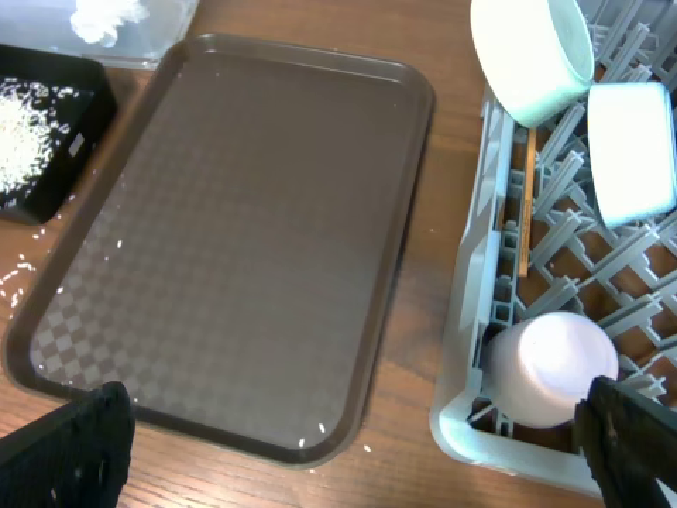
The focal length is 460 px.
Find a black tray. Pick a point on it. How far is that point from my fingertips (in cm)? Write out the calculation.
Where the fingertips would meet: at (347, 420), depth ~ 9.5 cm
Black tray: at (222, 265), depth ~ 40.6 cm
Forward = object depth - fingertip depth = 40.6 - 9.5 = 31.1 cm
Right of the fingertips ~ -11.2 cm
Down from the fingertips ~ -2.2 cm
Total distance = sqrt(forward**2 + right**2 + down**2) = sqrt(31.1**2 + (-11.2)**2 + (-2.2)**2) = 33.1 cm
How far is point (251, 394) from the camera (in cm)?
35.9
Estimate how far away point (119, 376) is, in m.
0.367
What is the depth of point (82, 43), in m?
0.486
